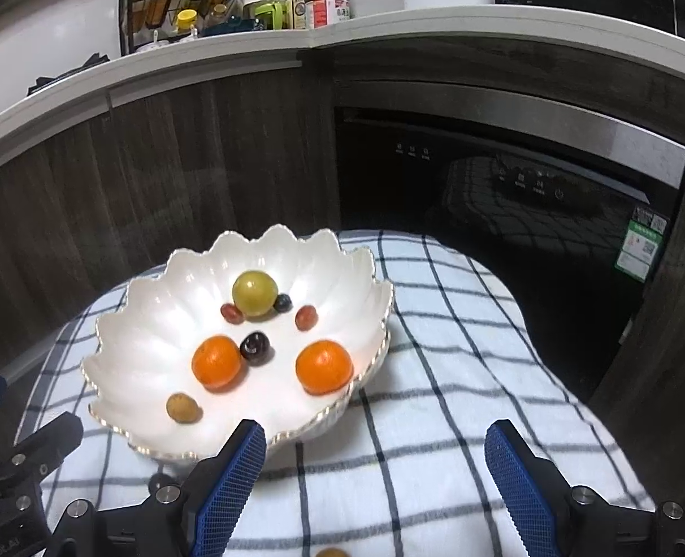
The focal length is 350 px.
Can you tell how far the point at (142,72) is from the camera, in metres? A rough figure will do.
0.40
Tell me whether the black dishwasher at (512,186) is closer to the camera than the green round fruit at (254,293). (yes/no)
no
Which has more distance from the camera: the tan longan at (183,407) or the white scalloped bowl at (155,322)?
white scalloped bowl
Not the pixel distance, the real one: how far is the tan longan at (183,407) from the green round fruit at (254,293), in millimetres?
134
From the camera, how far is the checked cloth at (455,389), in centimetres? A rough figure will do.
26
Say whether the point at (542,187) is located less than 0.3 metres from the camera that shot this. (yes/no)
no
